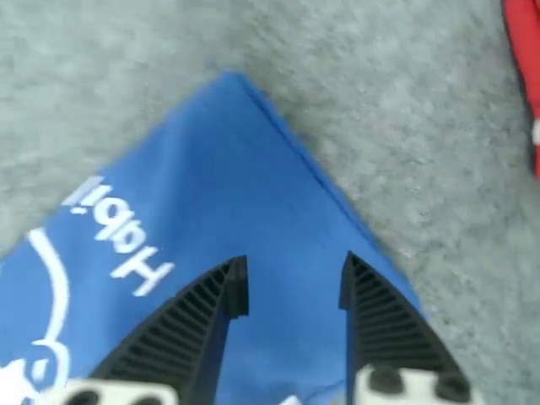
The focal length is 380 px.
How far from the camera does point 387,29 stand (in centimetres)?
18.5

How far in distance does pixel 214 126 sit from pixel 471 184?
0.13 meters

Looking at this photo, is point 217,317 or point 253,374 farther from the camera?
point 253,374

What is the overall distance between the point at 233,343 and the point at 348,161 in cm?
10.0

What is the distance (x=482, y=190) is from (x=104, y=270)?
0.18m

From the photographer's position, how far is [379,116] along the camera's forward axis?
0.18 metres

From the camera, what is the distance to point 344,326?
0.561ft

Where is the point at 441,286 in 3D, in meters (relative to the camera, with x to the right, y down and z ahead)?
(0.083, 0.040, 0.183)

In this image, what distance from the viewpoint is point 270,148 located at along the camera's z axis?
172 mm

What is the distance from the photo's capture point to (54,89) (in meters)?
0.18

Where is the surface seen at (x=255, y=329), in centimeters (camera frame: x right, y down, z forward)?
(-0.6, 5.7, 17.2)

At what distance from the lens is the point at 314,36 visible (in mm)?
185

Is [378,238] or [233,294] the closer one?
[233,294]

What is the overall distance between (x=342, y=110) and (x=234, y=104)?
52 millimetres

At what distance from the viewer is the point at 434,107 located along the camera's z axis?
185 mm

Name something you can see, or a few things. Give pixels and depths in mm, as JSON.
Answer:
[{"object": "blue shirt", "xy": [211, 186], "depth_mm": 173}]

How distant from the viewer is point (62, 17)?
18.6cm
